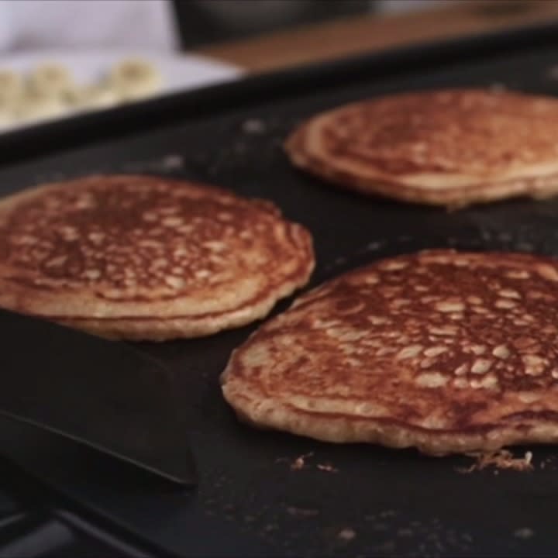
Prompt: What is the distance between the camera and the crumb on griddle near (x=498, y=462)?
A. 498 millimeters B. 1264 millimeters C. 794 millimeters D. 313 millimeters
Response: A.

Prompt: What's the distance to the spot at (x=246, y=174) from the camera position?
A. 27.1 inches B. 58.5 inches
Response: A.

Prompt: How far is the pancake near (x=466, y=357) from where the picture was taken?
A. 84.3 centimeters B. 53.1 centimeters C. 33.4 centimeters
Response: B.

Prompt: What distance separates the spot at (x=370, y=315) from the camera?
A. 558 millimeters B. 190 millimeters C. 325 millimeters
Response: A.

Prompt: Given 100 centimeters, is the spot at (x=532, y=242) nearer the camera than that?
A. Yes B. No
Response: A.

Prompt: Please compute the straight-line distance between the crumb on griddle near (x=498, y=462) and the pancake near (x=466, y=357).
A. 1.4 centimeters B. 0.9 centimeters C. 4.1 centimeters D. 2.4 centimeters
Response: C.

